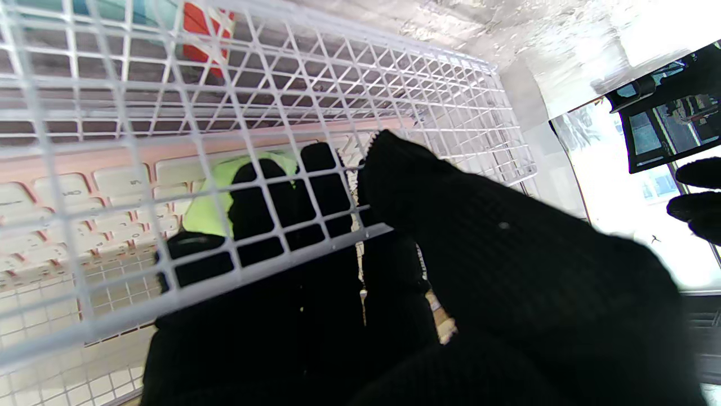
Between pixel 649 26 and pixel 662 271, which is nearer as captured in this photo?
pixel 662 271

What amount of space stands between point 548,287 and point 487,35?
0.21m

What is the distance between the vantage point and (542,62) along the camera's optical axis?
0.28 meters

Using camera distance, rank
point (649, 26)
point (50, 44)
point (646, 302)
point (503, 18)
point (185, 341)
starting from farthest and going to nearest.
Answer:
point (649, 26) > point (503, 18) > point (50, 44) > point (185, 341) > point (646, 302)

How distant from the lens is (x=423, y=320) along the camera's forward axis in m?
0.11

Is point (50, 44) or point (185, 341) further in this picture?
point (50, 44)

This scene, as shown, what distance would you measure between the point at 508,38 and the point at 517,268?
22.7cm

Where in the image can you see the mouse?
[212,203]

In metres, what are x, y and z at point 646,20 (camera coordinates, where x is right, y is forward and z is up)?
(0.273, 0.274, 0.170)

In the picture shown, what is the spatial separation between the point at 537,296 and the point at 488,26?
20.3 cm

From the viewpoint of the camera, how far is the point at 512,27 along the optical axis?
20.4 cm

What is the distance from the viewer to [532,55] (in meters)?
0.26

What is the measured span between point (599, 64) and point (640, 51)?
0.06 m

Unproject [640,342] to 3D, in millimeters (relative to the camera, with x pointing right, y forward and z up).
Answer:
(39, 41, -18)

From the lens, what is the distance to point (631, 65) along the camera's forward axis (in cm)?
40.2

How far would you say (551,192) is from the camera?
0.76 meters

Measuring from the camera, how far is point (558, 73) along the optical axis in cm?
32.8

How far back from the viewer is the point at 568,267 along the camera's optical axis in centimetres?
4.5
